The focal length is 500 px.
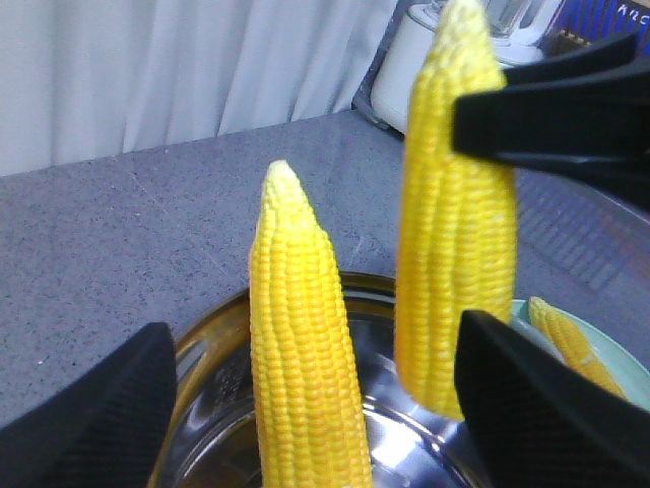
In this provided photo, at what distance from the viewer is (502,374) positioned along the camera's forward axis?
0.314 feet

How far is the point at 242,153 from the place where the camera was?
0.621 m

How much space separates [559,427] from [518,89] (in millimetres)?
133

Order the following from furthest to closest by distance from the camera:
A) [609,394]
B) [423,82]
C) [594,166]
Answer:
[423,82]
[594,166]
[609,394]

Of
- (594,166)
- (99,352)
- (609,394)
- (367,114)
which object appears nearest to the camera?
(609,394)

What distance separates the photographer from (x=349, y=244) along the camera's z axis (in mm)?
543

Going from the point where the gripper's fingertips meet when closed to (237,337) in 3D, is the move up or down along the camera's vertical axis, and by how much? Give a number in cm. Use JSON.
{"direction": "down", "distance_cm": 2.5}

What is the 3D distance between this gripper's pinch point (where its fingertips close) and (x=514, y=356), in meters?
0.046

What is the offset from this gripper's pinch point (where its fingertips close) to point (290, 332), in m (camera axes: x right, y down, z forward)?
(-0.010, 0.015, 0.084)

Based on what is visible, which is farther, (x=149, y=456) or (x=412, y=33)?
(x=412, y=33)

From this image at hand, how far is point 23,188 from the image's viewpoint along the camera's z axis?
1.502 feet

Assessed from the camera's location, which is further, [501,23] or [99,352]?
[501,23]

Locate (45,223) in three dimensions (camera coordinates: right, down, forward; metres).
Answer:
(-0.228, 0.001, 0.433)

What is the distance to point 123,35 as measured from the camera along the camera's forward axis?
475 millimetres

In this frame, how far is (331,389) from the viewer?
20.6cm

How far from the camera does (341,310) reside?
8.70 inches

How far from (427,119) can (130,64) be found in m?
0.388

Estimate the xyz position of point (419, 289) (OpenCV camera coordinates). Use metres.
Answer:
(0.043, 0.027, 0.205)

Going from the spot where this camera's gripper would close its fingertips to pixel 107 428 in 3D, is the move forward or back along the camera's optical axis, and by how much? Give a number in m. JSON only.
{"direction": "back", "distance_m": 0.038}

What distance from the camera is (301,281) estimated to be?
209 millimetres

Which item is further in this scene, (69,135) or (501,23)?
(501,23)

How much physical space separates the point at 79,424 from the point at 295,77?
65.7cm

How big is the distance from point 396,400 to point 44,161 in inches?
15.25

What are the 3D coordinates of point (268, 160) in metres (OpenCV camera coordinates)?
(-0.056, -0.077, 0.630)

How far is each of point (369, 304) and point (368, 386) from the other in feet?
0.187

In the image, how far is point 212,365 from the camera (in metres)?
0.229

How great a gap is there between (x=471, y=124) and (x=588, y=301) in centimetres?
50.6
